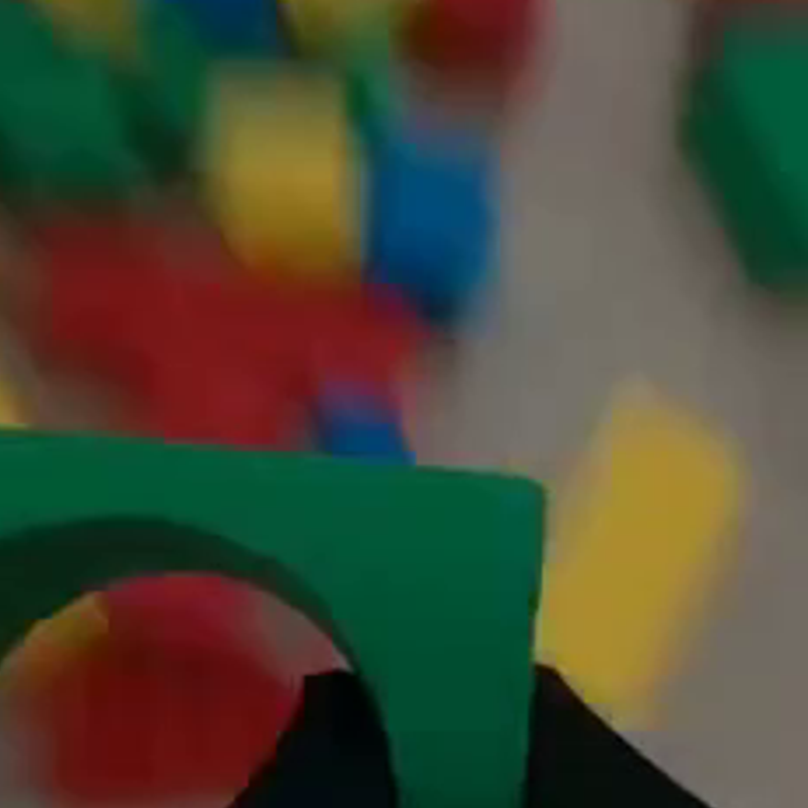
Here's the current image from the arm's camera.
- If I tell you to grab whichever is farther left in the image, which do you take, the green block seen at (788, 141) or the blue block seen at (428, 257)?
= the blue block
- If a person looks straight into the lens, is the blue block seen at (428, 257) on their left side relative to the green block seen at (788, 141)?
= no
